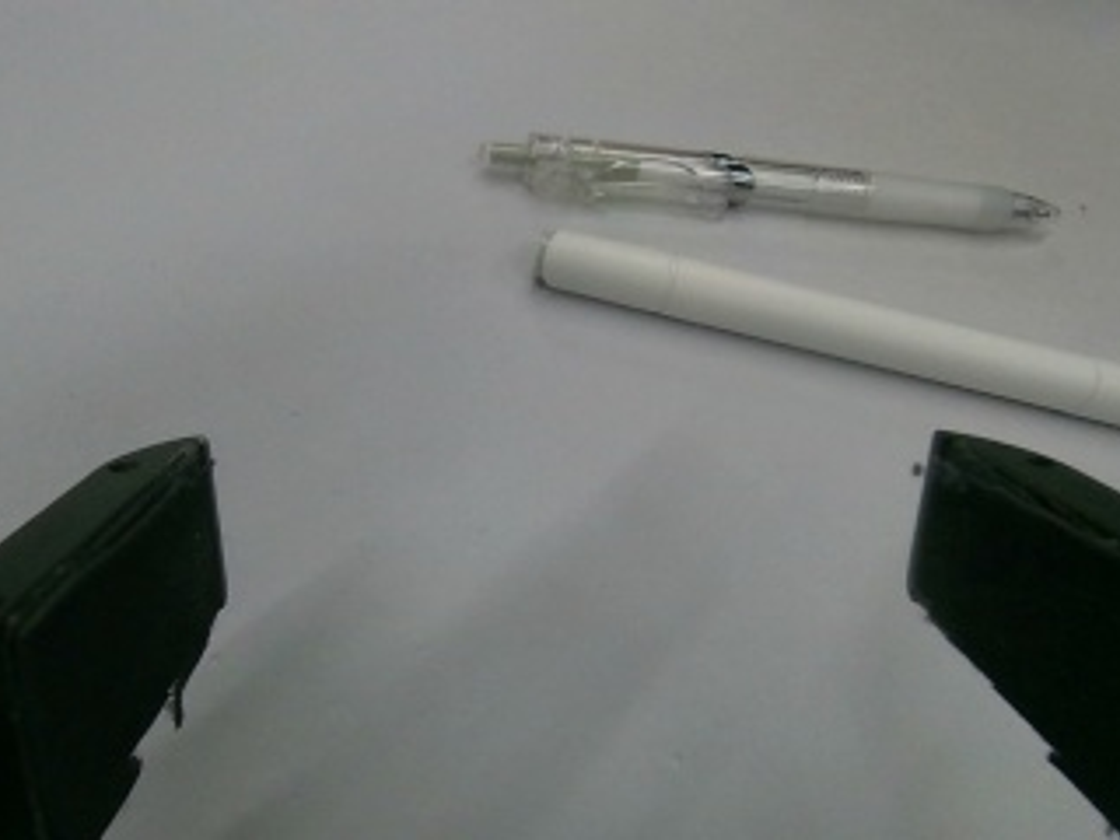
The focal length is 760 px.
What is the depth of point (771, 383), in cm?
15.9
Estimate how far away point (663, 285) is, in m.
0.16
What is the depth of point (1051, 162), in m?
0.22
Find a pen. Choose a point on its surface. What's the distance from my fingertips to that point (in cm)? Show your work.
Where the fingertips would meet: pixel (552, 470), depth ≈ 11.4 cm
Pen: pixel (768, 176), depth ≈ 18.8 cm
Forward = object depth - fingertip depth = 18.8 - 11.4 = 7.4 cm
Right of the fingertips ≈ 6.0 cm
Down from the fingertips ≈ -6.8 cm
Total distance = √(forward² + right² + down²) = √(7.4² + 6.0² + (-6.8)²) = 11.7 cm
